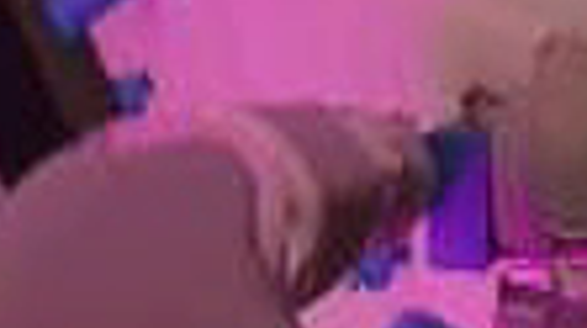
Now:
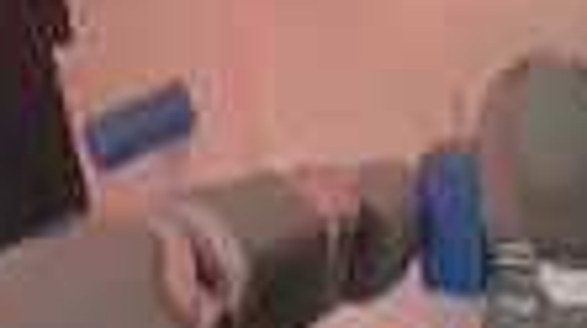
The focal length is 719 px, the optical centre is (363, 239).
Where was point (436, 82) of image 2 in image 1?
[376, 27]
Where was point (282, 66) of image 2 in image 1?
out of view
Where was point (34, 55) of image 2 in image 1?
out of view
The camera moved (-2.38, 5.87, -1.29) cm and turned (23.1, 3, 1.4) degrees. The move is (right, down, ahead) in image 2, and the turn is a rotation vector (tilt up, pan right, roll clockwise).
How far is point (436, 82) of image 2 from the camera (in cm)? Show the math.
Match in image 1: (376, 27)
Lens distortion: too large to triangulate
Depth ≈ 17.6 cm
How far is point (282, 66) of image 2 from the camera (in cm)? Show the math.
Match in image 1: out of view, so can't triangulate
Depth ≈ 21.7 cm
